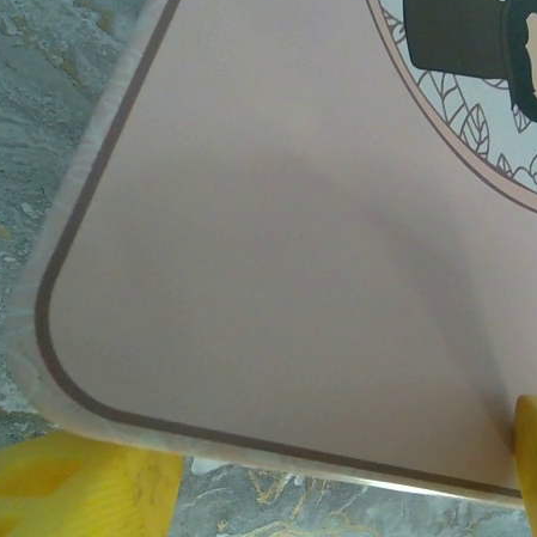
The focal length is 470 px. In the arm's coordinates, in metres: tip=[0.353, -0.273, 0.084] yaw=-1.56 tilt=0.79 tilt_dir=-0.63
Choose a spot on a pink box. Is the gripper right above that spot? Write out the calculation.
Pink box: at (249, 263)
Where the gripper would land: (343, 427)
Gap right in the image ≈ -0.027 m
Gap up in the image ≈ 0.029 m
Image right, in the arm's axes = (cos(yaw), sin(yaw)) = (cos(-1.56), sin(-1.56)) = (0.011, -1.000)
Image up, in the arm's axes = (-sin(yaw), cos(yaw)) = (1.000, 0.011)
Move = gap right × image right + gap up × image up = -0.027 × (0.011, -1.000) + 0.029 × (1.000, 0.011) = (0.029, 0.027) m
Goal = tip + move = (0.353, -0.273) + (0.029, 0.027) = (0.382, -0.246) m
Length of the move = √(0.029² + 0.027²) = 0.040 m
Lined up (within 0.02 m)? 0.040 ≥ 0.02, so no
